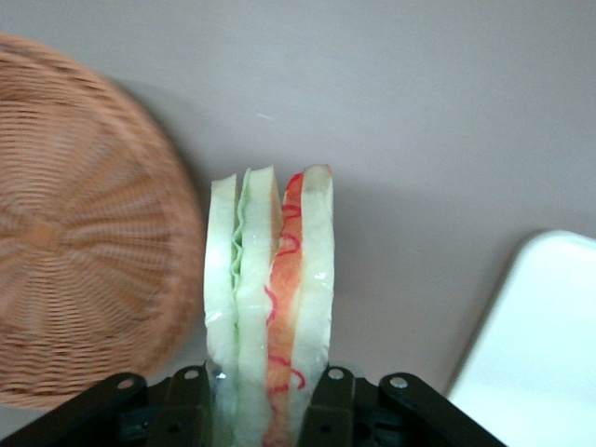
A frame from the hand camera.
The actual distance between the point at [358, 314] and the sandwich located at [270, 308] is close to twenty-four centimetres.
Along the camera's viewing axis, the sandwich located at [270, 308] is eleven centimetres out.
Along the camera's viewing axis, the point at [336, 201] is thirty-one centimetres out.
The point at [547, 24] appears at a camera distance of twenty-seven centimetres.
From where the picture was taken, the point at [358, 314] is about thirty-four centimetres away.
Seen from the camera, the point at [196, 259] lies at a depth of twenty-seven centimetres.
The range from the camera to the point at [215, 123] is twenty-nine centimetres.
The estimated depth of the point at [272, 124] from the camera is twenty-nine centimetres.
